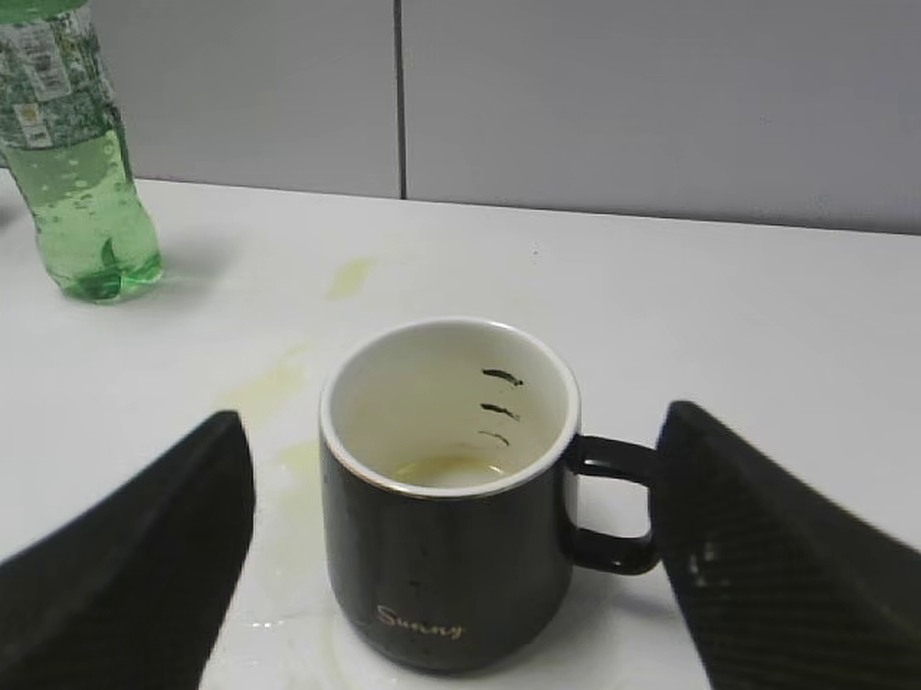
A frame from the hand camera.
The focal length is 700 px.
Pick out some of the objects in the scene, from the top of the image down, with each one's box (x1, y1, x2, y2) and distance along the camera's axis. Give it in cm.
1. green plastic bottle: [0, 0, 161, 302]; 33.7 cm
2. black mug: [319, 318, 658, 673]; 28.4 cm

